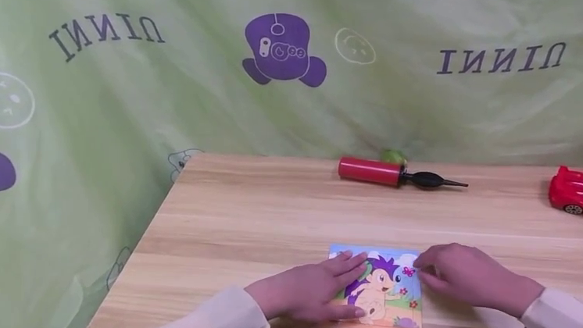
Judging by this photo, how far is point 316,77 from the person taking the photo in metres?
0.62

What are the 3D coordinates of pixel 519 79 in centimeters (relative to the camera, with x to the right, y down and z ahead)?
(34.8, -14.4, 51.8)

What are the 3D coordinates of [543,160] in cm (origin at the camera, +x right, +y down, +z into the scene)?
(48.0, -0.7, 63.9)

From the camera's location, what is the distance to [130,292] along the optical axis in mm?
614

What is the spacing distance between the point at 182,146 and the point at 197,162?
49 mm

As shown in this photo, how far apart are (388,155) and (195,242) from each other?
1.328 feet

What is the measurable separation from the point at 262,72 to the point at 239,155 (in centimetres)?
26.3

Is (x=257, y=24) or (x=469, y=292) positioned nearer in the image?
(x=469, y=292)

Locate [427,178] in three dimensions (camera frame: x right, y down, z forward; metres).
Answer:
(0.258, 0.031, 0.663)

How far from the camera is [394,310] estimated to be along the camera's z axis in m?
0.51

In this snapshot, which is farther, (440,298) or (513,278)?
(440,298)

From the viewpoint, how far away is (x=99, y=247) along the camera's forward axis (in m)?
0.64

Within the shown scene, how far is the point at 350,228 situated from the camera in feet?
2.07

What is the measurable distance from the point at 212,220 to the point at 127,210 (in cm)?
16.2

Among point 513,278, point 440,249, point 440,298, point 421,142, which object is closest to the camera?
point 513,278

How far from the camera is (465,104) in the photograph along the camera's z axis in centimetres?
57.0

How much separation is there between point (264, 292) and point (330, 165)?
365mm

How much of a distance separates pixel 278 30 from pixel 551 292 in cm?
52.3

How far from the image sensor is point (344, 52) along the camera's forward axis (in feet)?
1.88

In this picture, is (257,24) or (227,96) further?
(227,96)

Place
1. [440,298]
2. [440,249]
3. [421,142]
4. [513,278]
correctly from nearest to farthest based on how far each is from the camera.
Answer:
1. [513,278]
2. [440,249]
3. [440,298]
4. [421,142]

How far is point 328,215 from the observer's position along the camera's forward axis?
26.08 inches

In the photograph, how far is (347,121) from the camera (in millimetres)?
690
